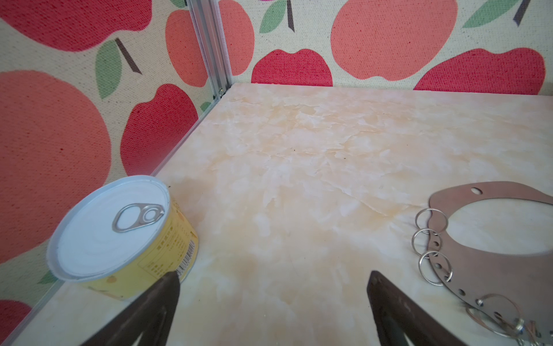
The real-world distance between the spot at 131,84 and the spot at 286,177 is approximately 10 in.
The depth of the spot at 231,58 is 17 in.
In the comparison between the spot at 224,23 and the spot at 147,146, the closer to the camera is the spot at 147,146.
